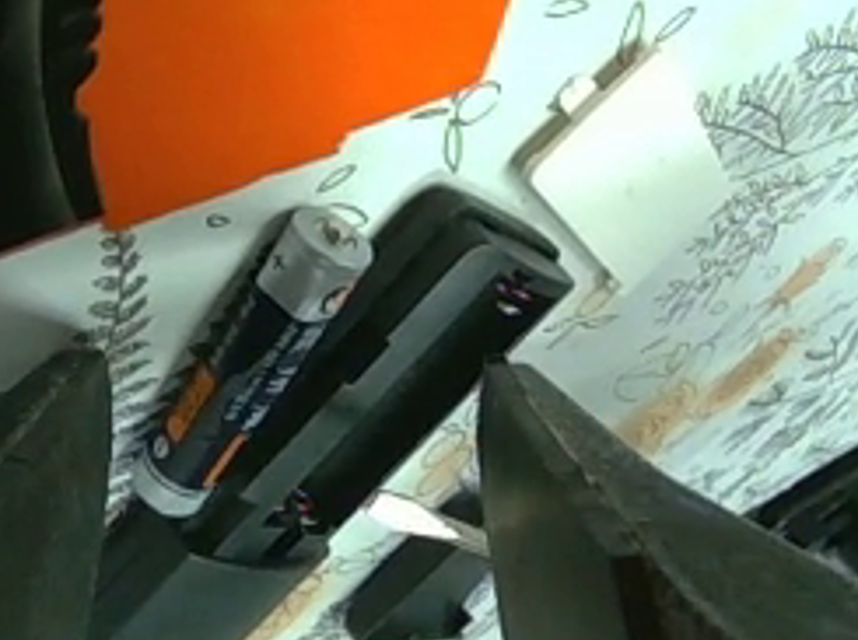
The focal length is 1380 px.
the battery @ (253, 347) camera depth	6 inches
